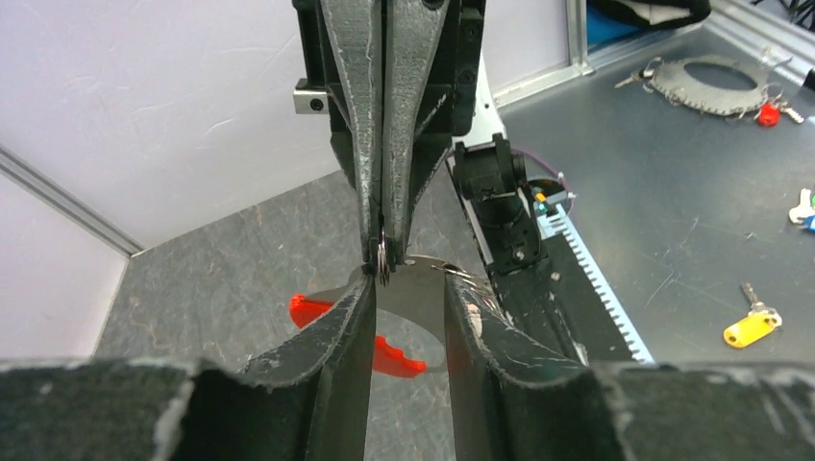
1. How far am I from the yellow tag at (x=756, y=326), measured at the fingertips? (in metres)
0.445
